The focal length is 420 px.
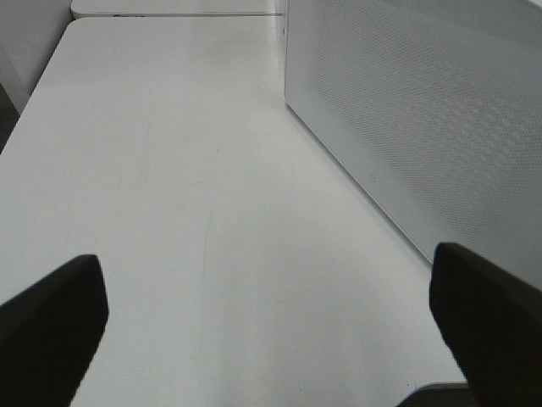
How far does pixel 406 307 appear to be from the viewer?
373mm

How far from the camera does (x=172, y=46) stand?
0.652 metres

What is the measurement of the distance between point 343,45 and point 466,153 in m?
0.156

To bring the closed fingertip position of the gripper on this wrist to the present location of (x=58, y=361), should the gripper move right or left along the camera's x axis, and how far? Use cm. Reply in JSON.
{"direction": "left", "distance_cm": 4.8}

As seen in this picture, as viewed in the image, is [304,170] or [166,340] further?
[304,170]

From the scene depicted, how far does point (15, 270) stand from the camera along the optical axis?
397 millimetres

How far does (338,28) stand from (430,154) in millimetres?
147

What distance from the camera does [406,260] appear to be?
0.403 metres

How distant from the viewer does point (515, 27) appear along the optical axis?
24.4 centimetres

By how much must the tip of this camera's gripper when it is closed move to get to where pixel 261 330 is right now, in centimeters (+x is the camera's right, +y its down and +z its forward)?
(-0.7, 9.3, 23.9)

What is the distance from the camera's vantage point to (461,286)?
0.105m

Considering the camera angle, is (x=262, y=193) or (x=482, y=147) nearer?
(x=482, y=147)

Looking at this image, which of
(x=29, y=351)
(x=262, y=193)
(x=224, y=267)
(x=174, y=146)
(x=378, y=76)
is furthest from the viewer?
(x=174, y=146)

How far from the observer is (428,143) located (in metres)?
0.341

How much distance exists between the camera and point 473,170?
30.9cm

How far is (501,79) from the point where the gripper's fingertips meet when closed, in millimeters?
225

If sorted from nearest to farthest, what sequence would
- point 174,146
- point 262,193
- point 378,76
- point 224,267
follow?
point 378,76
point 224,267
point 262,193
point 174,146

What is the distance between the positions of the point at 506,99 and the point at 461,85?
3.4 centimetres

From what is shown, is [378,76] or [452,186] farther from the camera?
[378,76]

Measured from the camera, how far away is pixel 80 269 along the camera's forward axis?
0.106m

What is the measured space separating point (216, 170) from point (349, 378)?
25.6cm

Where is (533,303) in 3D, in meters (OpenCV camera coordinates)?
(0.054, 0.024, 0.086)

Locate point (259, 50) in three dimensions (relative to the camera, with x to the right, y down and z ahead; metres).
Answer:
(-0.015, -0.206, 0.642)

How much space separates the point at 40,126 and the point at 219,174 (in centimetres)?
24.6

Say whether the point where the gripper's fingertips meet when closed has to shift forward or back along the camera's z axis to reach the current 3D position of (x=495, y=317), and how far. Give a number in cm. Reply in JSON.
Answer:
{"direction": "back", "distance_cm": 2.8}

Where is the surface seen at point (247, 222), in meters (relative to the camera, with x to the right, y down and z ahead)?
(-0.023, 0.039, 0.433)

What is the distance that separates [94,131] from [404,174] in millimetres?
375
